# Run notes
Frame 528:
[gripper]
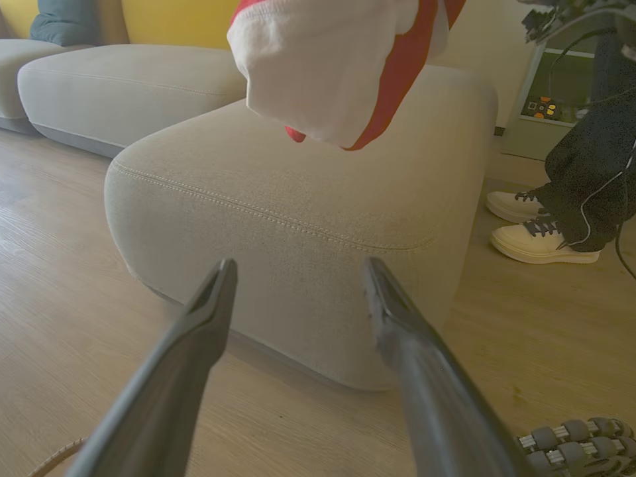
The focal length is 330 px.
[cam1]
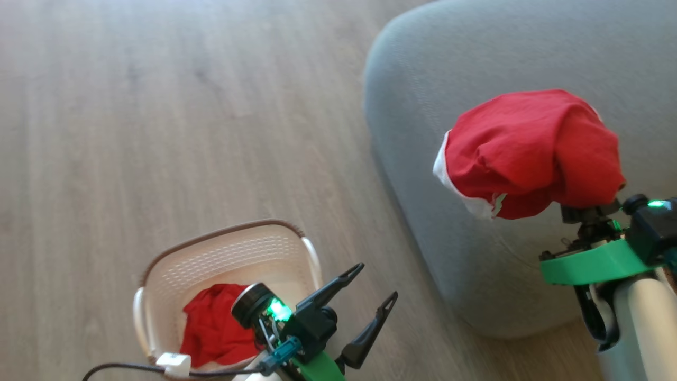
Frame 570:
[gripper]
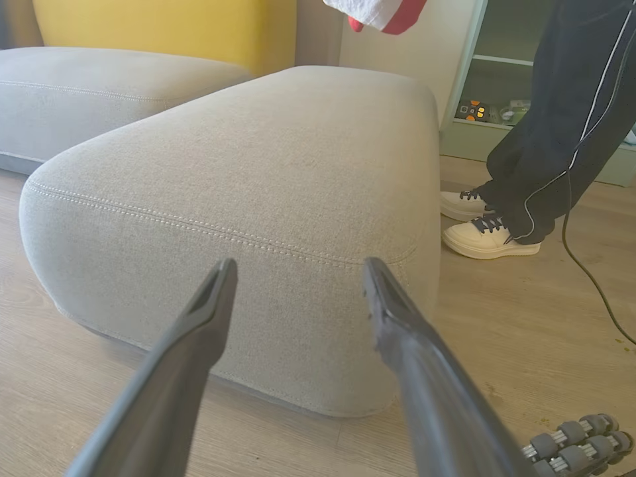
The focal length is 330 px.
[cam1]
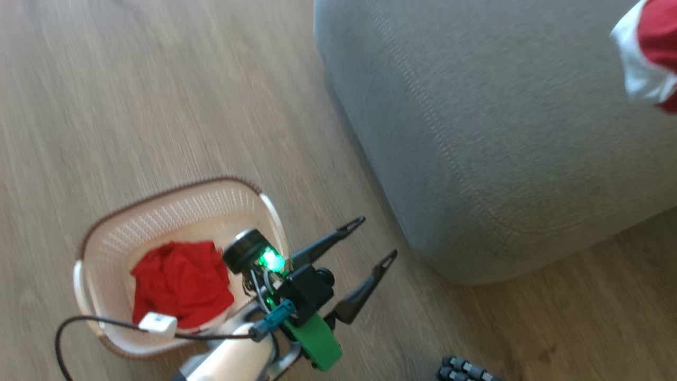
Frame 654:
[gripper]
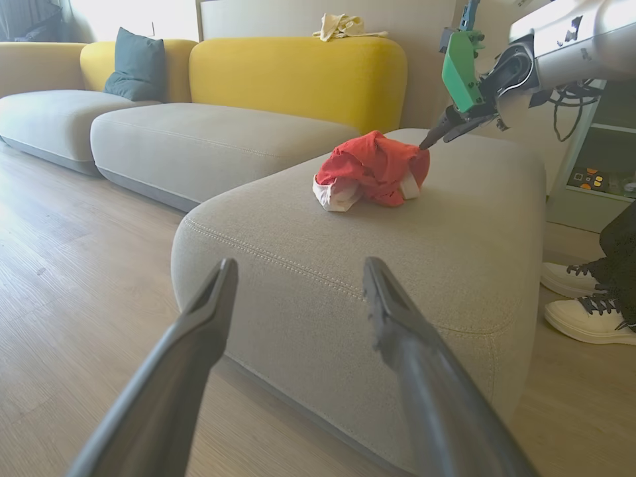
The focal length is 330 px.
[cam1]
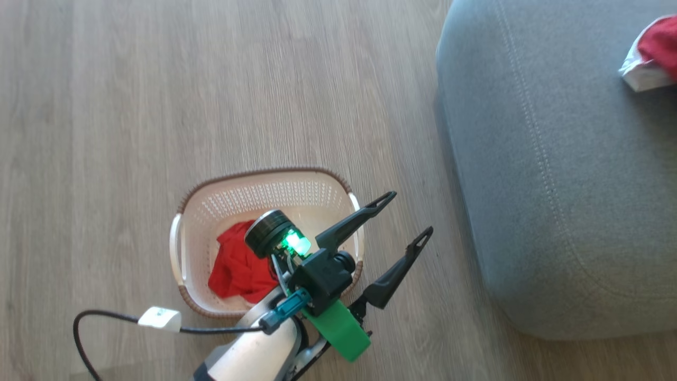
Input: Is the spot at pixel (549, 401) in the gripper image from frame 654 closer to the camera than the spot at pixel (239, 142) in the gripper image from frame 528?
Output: No
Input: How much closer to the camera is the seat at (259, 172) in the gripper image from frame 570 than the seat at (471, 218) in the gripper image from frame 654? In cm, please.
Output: 11.9
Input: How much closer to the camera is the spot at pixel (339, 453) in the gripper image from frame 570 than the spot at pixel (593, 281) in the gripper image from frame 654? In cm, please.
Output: 44.0
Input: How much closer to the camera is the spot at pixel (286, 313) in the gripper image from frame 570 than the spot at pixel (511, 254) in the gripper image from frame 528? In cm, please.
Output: 55.2
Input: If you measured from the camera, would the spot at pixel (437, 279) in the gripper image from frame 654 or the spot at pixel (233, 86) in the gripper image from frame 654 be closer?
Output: spot at pixel (437, 279) in the gripper image from frame 654
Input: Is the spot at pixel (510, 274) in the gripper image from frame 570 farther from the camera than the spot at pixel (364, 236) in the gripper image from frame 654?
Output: Yes
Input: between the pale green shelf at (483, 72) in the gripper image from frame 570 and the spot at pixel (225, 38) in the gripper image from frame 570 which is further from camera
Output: pale green shelf at (483, 72) in the gripper image from frame 570
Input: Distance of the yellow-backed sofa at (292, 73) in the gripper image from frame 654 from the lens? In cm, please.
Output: 129.3
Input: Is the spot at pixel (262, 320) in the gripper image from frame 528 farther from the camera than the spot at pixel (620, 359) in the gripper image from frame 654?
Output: No
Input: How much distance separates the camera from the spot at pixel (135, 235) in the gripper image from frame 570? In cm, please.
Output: 36.8
